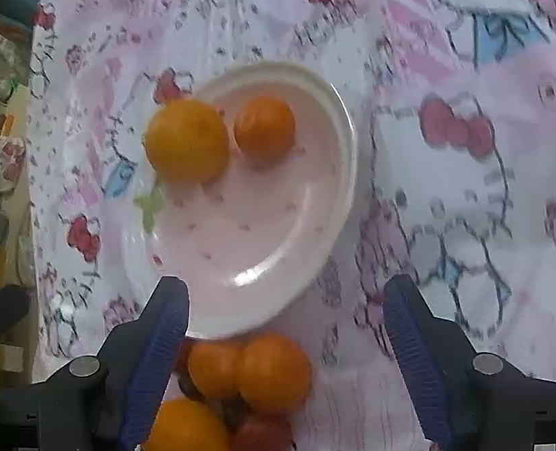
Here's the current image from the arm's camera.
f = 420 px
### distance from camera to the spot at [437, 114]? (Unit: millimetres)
About 217 mm.

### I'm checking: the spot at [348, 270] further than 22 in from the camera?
No

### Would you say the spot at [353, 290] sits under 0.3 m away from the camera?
Yes

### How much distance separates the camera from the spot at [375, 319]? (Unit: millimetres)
The spot at [375, 319] sits about 210 mm away.

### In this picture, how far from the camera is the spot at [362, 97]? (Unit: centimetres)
Its depth is about 25.3 cm.

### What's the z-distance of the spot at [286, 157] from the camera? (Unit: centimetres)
The spot at [286, 157] sits about 28.3 cm away.

